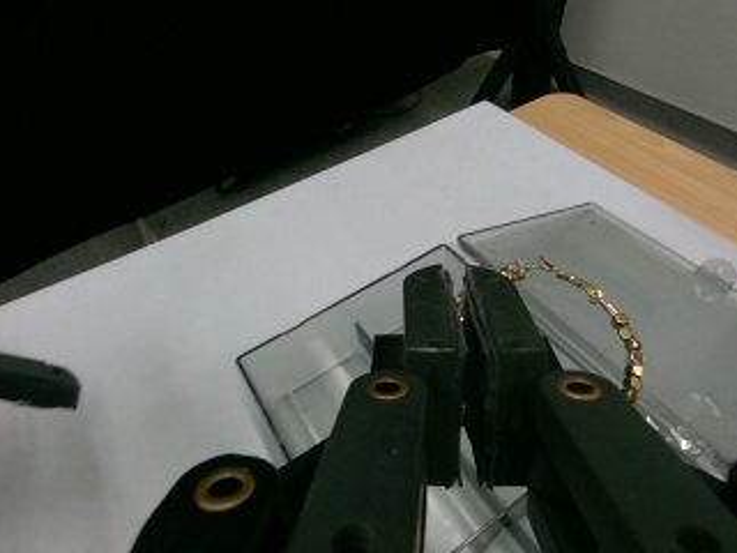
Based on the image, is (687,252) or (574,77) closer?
(687,252)

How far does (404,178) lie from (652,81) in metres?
1.376

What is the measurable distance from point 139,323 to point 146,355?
28mm

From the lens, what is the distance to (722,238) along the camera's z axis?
0.293 m

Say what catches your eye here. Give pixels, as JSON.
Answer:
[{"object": "gold bead chain", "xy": [625, 330]}]

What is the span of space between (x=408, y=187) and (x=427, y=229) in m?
0.050

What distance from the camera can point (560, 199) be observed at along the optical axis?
342 mm

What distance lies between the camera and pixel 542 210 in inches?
13.28

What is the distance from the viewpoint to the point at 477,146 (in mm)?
400

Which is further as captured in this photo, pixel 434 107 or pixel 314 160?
pixel 434 107

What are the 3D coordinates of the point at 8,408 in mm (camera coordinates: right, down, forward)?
(-200, 74, 295)

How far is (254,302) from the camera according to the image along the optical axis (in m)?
0.322

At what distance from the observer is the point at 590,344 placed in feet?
0.703

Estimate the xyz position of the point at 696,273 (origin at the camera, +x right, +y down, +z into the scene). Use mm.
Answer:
(191, -2, 275)

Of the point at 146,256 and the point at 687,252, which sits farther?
the point at 146,256

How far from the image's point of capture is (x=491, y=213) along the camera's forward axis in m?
0.344

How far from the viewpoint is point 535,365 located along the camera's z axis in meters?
0.075

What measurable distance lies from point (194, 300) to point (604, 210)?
27.5 centimetres
